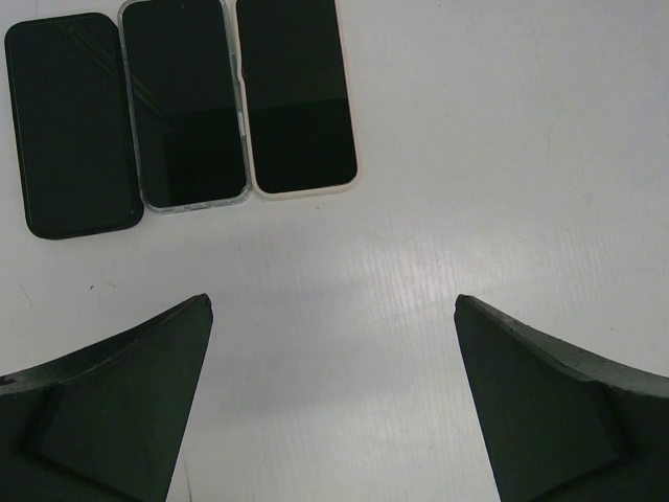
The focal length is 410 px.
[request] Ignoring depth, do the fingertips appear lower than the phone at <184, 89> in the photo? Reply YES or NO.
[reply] YES
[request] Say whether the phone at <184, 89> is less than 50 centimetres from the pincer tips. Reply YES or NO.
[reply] YES
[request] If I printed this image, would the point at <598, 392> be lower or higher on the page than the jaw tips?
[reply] lower
